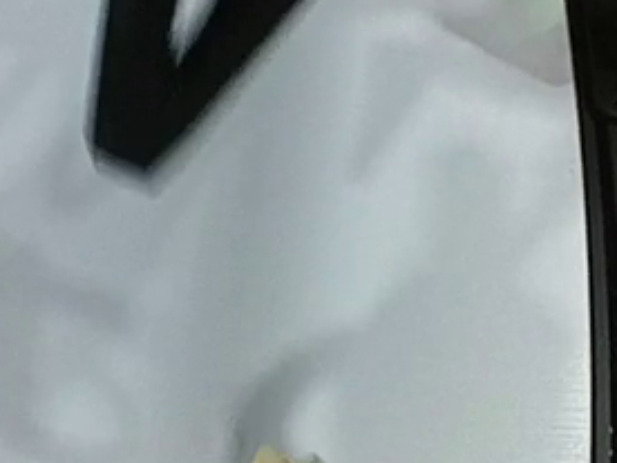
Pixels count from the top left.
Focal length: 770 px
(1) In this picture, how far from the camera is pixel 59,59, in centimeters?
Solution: I'd say 48.4 centimeters.
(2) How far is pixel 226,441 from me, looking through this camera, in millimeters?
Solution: Depth: 373 millimeters.
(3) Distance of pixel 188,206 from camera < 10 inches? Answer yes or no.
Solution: No.
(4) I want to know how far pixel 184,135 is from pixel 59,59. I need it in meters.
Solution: 0.400 meters
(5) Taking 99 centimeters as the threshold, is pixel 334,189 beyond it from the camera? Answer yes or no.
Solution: No.
